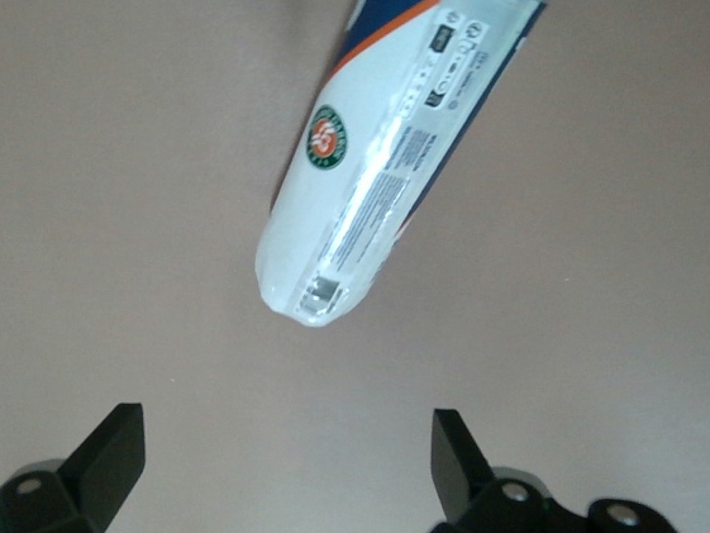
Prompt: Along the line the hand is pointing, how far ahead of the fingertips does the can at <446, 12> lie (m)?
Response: Around 0.033 m forward.

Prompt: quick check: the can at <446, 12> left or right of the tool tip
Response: Looks like right.

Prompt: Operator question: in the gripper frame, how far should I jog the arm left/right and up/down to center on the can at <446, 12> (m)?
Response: Shift 0.058 m right and 0.150 m up.

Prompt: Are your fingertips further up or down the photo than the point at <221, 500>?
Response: The fingertips are further up in the photo.

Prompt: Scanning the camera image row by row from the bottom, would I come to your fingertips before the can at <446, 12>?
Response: Yes.

